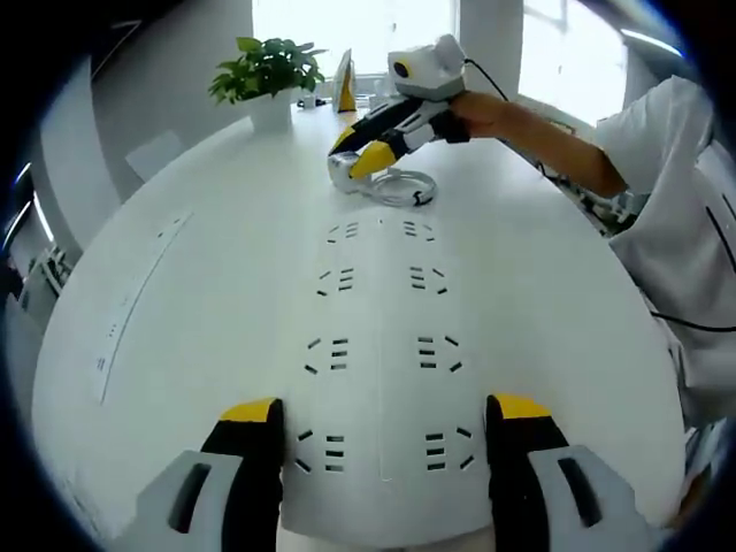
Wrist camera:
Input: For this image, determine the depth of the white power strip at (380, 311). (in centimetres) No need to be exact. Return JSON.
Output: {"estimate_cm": 12}
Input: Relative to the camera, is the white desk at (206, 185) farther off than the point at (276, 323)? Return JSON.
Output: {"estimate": true}
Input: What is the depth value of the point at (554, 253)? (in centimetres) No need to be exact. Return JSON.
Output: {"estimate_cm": 19}
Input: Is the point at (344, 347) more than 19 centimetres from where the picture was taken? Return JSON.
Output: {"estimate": false}
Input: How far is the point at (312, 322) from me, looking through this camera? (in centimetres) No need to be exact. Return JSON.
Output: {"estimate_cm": 12}
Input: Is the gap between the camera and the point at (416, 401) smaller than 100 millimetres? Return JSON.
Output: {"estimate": true}
